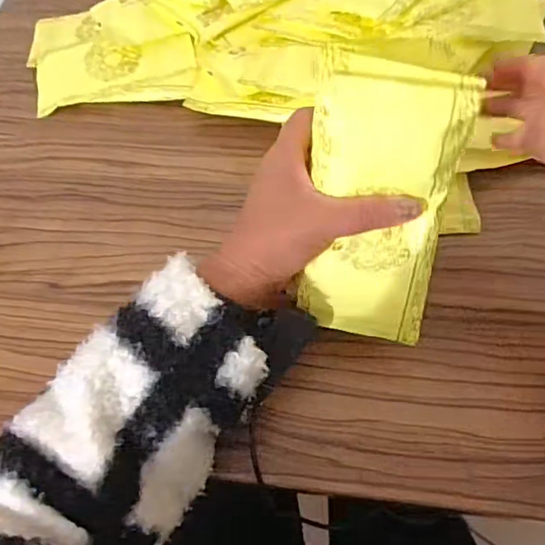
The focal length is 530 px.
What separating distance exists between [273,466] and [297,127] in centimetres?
23.8

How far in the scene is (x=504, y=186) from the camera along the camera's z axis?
470 millimetres

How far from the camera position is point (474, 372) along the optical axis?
0.397 m

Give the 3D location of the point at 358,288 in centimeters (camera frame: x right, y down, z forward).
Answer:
(5.8, 1.1, 35.9)

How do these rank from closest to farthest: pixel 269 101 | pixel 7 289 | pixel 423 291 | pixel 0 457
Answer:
1. pixel 0 457
2. pixel 423 291
3. pixel 7 289
4. pixel 269 101

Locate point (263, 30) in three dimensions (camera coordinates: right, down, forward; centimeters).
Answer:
(-0.9, -24.7, 54.5)

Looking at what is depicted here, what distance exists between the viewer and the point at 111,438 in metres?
0.309

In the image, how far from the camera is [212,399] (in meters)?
0.318

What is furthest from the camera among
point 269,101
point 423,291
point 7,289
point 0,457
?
point 269,101

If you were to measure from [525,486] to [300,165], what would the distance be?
0.258m

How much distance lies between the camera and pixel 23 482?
296 mm

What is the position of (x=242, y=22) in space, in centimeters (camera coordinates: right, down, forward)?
(-3.1, -25.9, 55.1)

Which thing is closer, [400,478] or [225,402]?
[225,402]

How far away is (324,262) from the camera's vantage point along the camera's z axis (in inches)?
14.05

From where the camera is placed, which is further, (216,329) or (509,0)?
(509,0)

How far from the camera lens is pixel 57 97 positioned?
56.6cm

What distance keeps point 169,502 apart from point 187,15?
47.3 cm

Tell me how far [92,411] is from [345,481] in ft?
0.594

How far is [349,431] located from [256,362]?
0.106 meters

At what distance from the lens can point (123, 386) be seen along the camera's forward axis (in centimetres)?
31.5

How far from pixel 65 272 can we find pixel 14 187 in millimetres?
104

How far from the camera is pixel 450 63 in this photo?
0.334 metres
